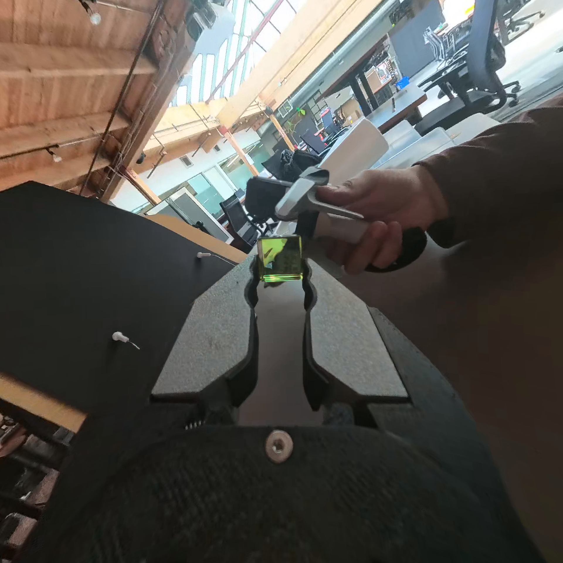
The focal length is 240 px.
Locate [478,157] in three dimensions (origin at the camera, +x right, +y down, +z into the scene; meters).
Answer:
(0.183, -0.115, 0.219)

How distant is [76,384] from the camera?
0.243m

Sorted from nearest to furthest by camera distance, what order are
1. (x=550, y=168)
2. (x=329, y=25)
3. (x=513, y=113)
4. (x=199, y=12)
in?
(x=550, y=168), (x=513, y=113), (x=199, y=12), (x=329, y=25)

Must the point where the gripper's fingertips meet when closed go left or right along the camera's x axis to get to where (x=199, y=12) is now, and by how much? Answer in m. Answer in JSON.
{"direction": "left", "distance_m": 0.996}

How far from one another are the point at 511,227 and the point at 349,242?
0.176m

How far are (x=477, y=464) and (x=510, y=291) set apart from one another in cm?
21.1

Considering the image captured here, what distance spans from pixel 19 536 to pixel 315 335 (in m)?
3.709

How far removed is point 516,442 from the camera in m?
0.134

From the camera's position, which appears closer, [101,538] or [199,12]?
[101,538]

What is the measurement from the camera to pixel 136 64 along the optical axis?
11.939 ft

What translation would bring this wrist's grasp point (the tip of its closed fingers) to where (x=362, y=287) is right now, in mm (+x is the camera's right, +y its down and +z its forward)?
(112, 23, 174)

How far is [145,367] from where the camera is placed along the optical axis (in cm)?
7.1

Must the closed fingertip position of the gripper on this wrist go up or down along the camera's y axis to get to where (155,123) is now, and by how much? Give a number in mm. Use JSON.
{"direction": "up", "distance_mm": 3074}

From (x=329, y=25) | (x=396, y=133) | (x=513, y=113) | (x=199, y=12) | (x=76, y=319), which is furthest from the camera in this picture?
(x=329, y=25)

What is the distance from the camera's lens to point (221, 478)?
0.045 meters

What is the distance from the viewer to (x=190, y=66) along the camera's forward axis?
3.817 m

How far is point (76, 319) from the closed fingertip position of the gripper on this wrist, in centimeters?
28.6

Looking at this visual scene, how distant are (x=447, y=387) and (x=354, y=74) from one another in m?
3.026

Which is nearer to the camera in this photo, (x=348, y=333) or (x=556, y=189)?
(x=348, y=333)

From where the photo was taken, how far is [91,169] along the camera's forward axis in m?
4.854

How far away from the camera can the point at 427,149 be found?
337mm

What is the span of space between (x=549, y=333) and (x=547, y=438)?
0.071 metres

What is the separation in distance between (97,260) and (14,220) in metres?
0.160

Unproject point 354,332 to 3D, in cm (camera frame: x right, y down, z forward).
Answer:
(2.6, 1.8, 8.3)

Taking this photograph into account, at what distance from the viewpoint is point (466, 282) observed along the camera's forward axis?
0.758ft

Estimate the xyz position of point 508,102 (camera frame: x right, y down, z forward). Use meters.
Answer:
(2.245, -1.775, 2.342)

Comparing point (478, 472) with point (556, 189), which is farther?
point (556, 189)
